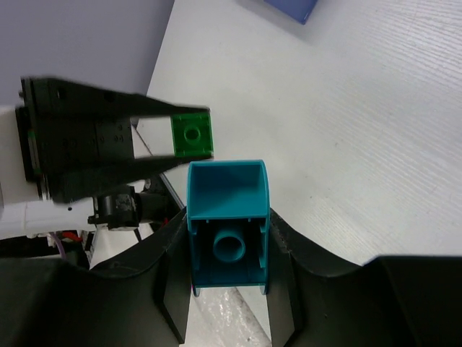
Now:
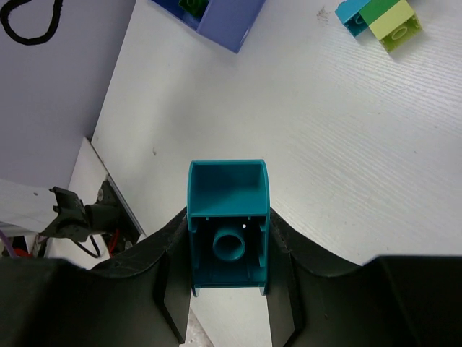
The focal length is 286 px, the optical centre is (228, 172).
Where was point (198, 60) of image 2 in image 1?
[256, 34]
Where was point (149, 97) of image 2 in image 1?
[198, 80]
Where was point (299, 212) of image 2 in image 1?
[388, 207]
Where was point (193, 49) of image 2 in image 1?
[250, 23]
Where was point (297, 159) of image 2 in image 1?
[385, 144]
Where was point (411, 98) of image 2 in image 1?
out of view
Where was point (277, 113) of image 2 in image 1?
[358, 90]
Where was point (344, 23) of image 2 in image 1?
out of view
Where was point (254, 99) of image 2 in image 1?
[327, 75]
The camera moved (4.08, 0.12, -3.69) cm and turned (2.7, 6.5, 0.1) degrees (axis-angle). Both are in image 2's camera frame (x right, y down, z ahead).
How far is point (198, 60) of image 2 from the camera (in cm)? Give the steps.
In image 1: (256, 34)
Lens distortion: small
With the camera's turn undone = (256, 34) rotated by (-2.7, -6.5, -0.1) degrees = (223, 51)
Parallax in x = 223 - 198 = 25 px
Pixels from centre = 223 - 228 = -5 px
Depth = (focal length · move right - pixels from centre · move ahead) / parallax = (286 · 4.08 - (-5) · (-3.69)) / 25 = (1166.88 - 18.45) / 25 = 1148.43 / 25 = 45.9 cm
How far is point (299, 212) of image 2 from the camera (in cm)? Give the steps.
In image 1: (388, 207)
Lens distortion: small
With the camera's turn undone = (388, 207) rotated by (-2.7, -6.5, -0.1) degrees = (349, 218)
Parallax in x = 349 - 299 = 50 px
Pixels from centre = 349 - 228 = 121 px
Depth = (focal length · move right - pixels from centre · move ahead) / parallax = (286 · 4.08 - 121 · (-3.69)) / 50 = (1166.88 - (-446.49)) / 50 = 1613.37 / 50 = 32.3 cm
